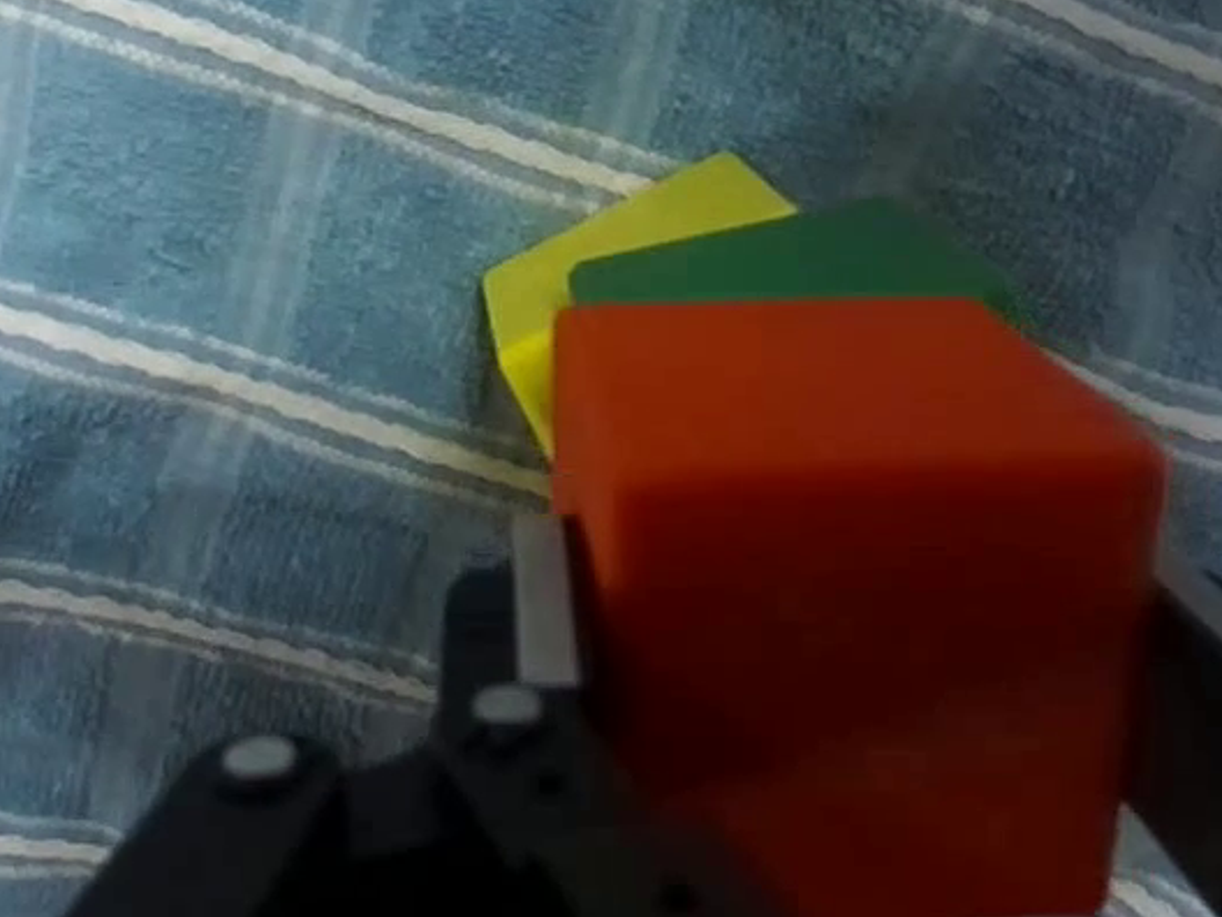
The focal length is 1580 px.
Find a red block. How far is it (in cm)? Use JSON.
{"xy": [878, 633], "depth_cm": 14.2}
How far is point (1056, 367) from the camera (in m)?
0.161
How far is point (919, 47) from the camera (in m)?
0.261
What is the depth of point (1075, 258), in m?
0.272
